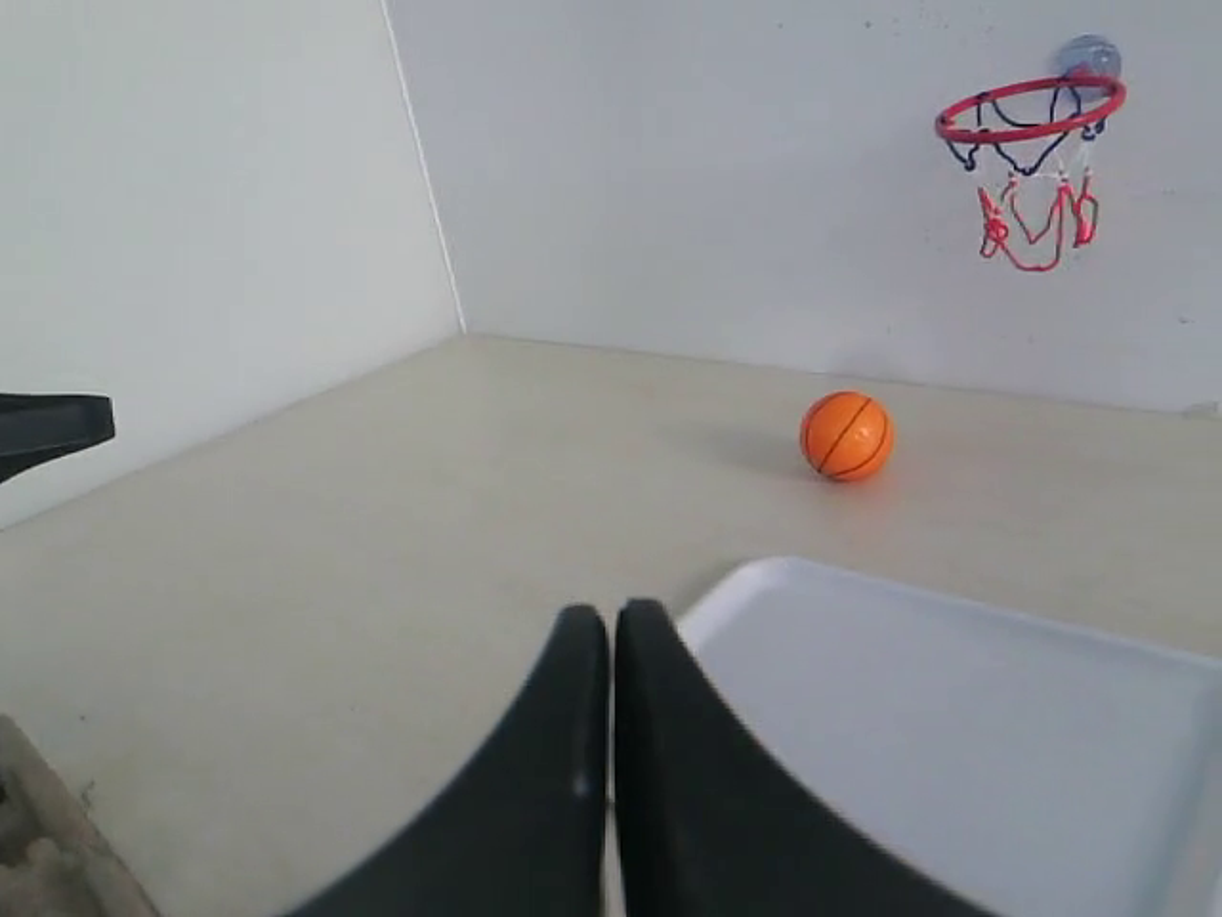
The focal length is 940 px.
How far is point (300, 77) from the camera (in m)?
1.010
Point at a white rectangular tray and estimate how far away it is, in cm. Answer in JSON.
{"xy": [802, 583], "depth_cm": 53.2}
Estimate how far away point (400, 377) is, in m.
1.096
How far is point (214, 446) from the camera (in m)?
0.990
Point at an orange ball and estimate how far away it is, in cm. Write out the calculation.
Pixel: (844, 434)
Edges: (799, 436), (892, 436)
Span in pixels = 892 − 799 = 93 px
Real span ≈ 5.8 cm
Distance = focal length × real span / span in pixels = 940 × 5.8 / 93 = 58.6 cm
